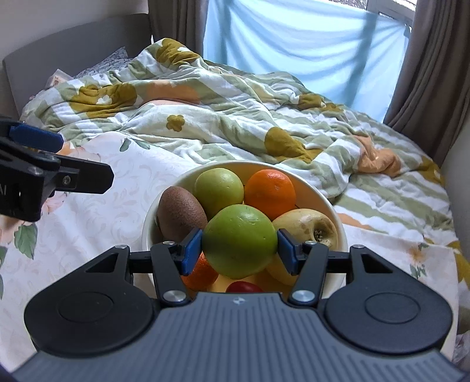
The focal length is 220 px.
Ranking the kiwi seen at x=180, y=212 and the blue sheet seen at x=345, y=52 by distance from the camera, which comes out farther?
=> the blue sheet
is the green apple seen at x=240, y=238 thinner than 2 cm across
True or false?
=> false
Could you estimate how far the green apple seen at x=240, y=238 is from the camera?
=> 11.8 cm
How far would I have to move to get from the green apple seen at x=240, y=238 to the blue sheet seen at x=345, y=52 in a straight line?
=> 136.1 cm
